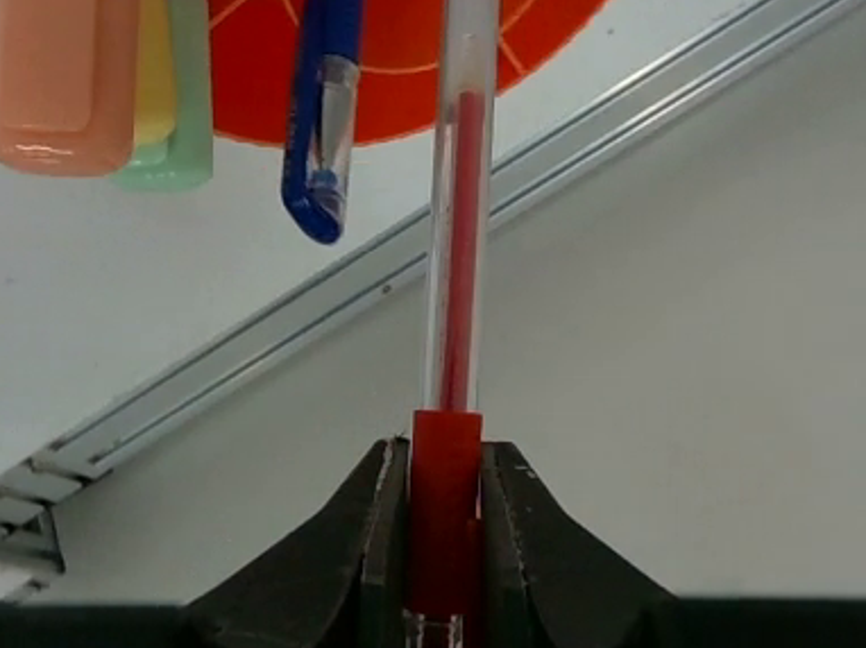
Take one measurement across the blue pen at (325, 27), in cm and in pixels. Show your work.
Actual size ≈ 1.1 cm
Opposite edges: (300, 24), (358, 31)
Size in the image = √((358 - 300)² + (31 - 24)²) = 58 px
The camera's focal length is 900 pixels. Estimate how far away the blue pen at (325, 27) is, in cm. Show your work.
Depth = focal length × actual size / size in the image = 900 × 1.1 / 58 = 17.1 cm
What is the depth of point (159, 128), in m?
0.170
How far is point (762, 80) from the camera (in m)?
0.492
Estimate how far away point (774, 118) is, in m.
0.498
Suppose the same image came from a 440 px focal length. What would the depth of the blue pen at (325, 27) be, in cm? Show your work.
Depth = focal length × actual size / size in the image = 440 × 1.1 / 58 = 8.3 cm
